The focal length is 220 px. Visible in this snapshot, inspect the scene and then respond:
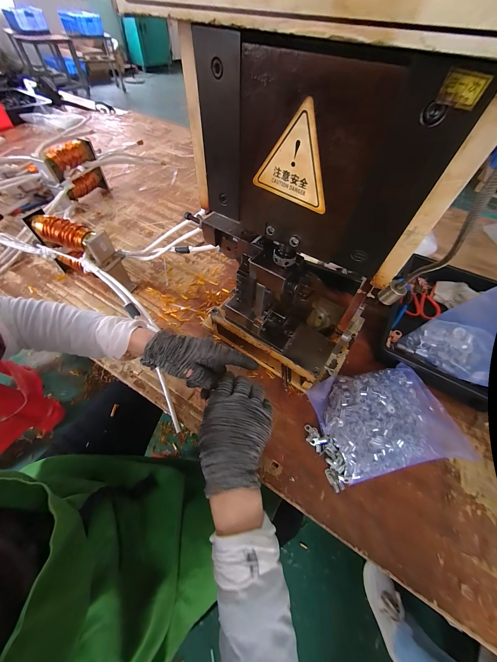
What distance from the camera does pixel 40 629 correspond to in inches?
7.14

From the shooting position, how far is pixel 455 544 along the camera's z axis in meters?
0.330

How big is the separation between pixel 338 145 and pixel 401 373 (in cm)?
43.2

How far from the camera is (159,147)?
3.490 ft

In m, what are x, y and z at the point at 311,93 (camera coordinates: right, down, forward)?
(0.044, -0.165, 0.156)

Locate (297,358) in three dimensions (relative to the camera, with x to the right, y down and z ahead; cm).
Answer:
(8.7, 4.9, 39.9)

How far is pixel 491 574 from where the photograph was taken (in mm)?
313

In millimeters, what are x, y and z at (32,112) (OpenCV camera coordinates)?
(-1027, -1043, 1067)

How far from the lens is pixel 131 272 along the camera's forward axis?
618 millimetres

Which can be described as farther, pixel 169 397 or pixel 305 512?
pixel 169 397

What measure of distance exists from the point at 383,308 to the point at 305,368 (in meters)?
0.340

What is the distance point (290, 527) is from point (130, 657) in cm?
32.9

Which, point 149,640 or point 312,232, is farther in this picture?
point 149,640

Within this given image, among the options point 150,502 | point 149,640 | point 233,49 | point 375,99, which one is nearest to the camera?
point 375,99

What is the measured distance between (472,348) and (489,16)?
0.530 metres

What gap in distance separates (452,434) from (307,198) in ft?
1.488

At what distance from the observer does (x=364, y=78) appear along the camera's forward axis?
0.449 feet

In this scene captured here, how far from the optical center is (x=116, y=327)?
1.013 ft

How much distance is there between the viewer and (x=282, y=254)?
28.0 cm

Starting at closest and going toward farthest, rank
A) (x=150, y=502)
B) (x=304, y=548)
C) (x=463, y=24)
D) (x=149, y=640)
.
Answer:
1. (x=463, y=24)
2. (x=149, y=640)
3. (x=150, y=502)
4. (x=304, y=548)

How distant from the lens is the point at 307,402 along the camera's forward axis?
0.441 metres

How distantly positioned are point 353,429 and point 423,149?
1.258 ft
